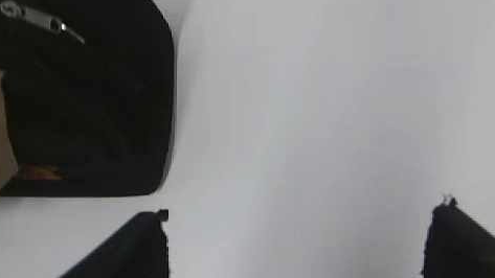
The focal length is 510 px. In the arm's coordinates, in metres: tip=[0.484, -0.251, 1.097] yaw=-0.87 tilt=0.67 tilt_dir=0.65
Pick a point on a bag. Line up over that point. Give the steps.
Bag: at (70, 50)
Going straight down, the gripper lands at: (278, 264)
Offset right in the picture: about -0.132 m
Offset up in the picture: about 0.130 m
Picture right, in the arm's axes = (cos(yaw), sin(yaw)) = (cos(-0.87), sin(-0.87)) = (0.645, -0.764)
Picture up, in the arm's axes = (-sin(yaw), cos(yaw)) = (0.764, 0.645)
Move = offset right * picture right + offset up * picture up = -0.132 * (0.645, -0.764) + 0.130 * (0.764, 0.645) = (0.014, 0.185) m
Target = tip + move = (0.484, -0.251) + (0.014, 0.185) = (0.498, -0.066) m
Distance to move = sqrt(0.014^2 + 0.185^2) = 0.186 m
Lined up before the move (within 0.02 m)? 0.186 >= 0.02, so no
